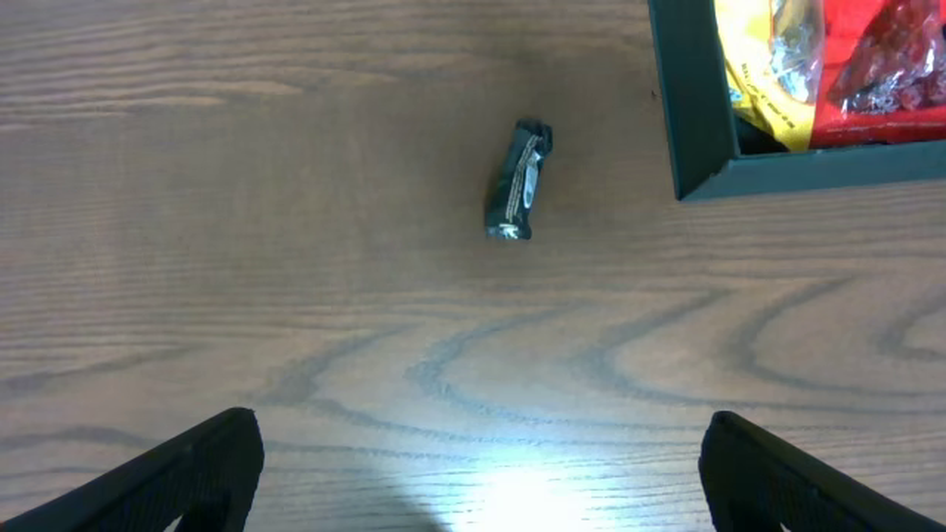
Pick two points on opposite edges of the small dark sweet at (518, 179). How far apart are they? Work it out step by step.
True span ≈ 8.3 cm
Endpoints: (504, 238), (533, 120)
Span in pixels = √((533 − 504)² + (238 − 120)²) = 122 px
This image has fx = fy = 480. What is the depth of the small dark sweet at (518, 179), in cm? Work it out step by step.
Depth = focal length × true span / span in pixels = 480 × 8.3 / 122 = 32.7 cm
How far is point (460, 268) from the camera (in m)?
0.332
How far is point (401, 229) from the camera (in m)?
0.338
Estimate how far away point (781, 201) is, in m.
0.325
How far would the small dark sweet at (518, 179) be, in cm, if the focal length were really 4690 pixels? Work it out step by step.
Depth = focal length × true span / span in pixels = 4690 × 8.3 / 122 = 319.1 cm
